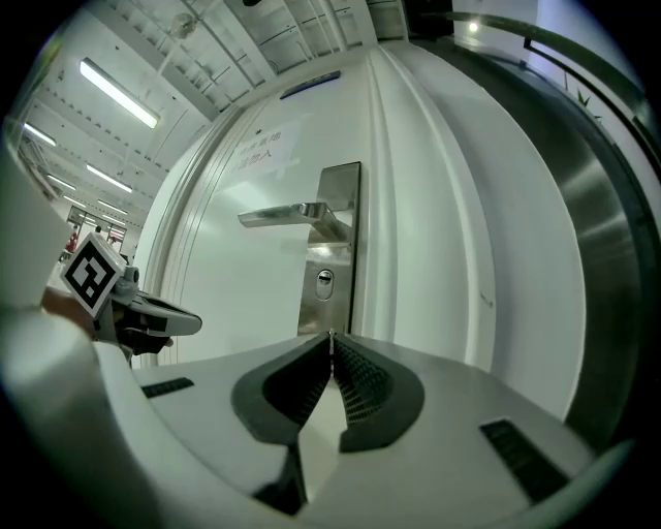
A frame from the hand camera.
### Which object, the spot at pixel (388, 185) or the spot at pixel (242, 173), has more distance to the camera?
The spot at pixel (242, 173)

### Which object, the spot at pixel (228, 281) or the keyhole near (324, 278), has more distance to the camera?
The spot at pixel (228, 281)

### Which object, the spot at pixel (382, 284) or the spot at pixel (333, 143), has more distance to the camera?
The spot at pixel (333, 143)

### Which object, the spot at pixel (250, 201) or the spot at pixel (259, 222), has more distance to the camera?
The spot at pixel (250, 201)

